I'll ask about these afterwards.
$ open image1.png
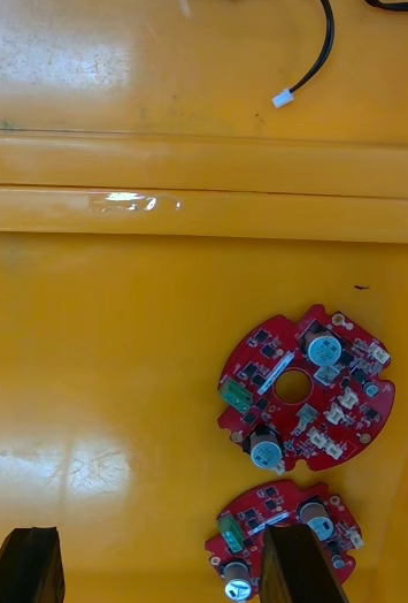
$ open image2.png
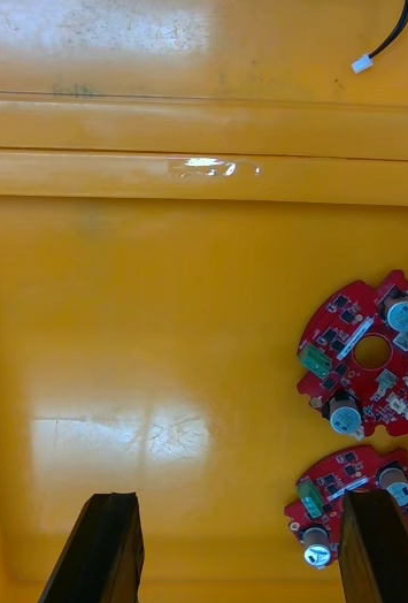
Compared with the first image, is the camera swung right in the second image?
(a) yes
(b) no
b
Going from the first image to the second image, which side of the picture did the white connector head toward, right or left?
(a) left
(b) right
b
